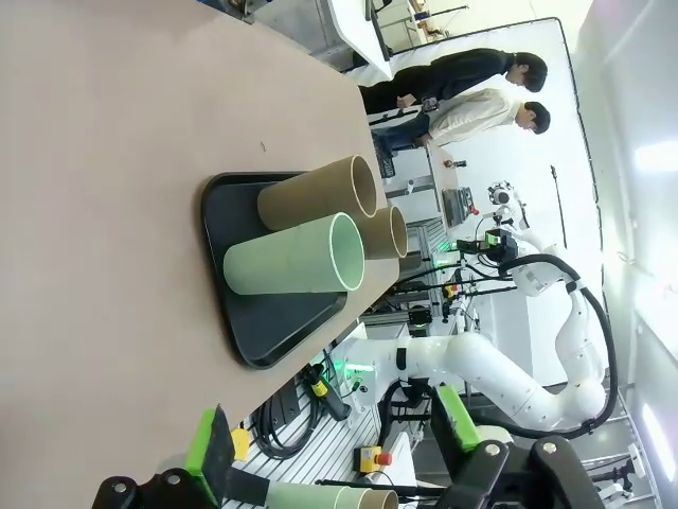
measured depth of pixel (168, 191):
1.3ft
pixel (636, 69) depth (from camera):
6.7ft
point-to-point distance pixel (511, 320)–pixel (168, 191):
7.3ft
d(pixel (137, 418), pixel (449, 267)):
6.5ft
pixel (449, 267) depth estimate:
6.9ft
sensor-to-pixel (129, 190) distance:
1.1ft
